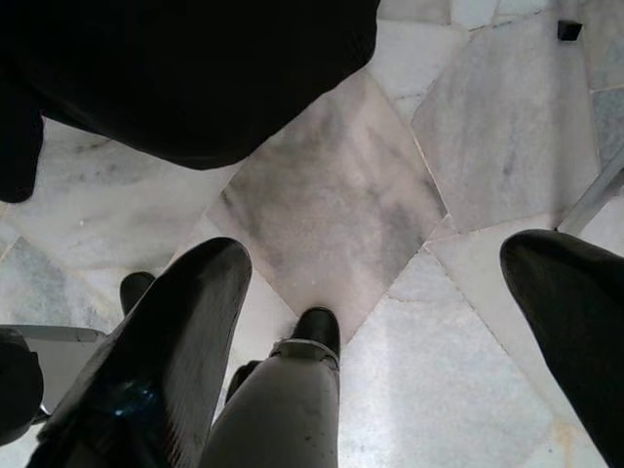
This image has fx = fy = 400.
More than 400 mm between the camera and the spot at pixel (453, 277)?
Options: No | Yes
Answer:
Yes
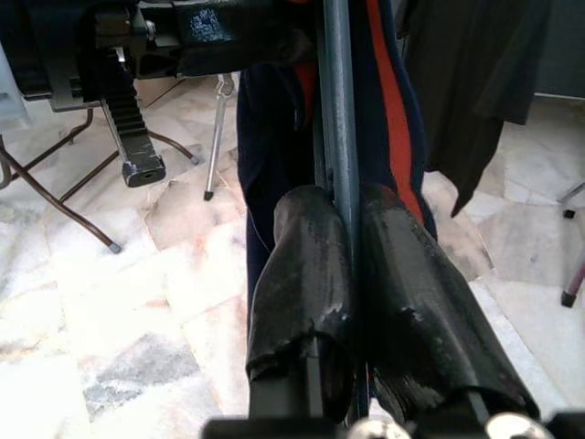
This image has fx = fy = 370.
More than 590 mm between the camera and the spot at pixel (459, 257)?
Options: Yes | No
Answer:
Yes
